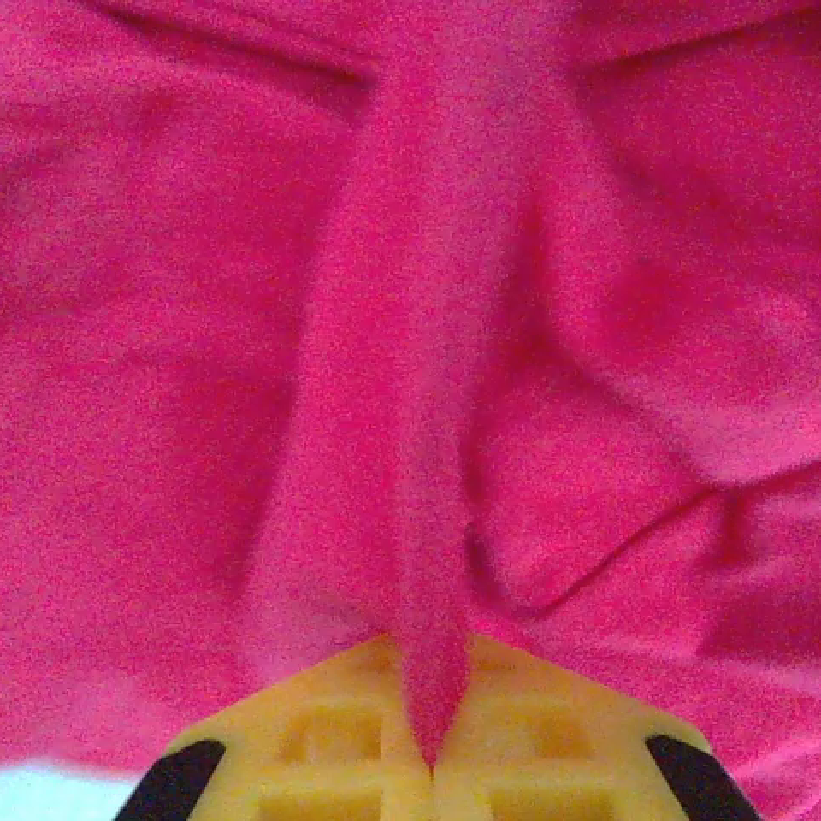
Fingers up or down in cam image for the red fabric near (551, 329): Up
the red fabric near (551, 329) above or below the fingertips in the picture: Above
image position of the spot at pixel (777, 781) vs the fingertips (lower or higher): Lower
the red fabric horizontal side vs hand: Right
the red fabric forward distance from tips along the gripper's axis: 50 mm
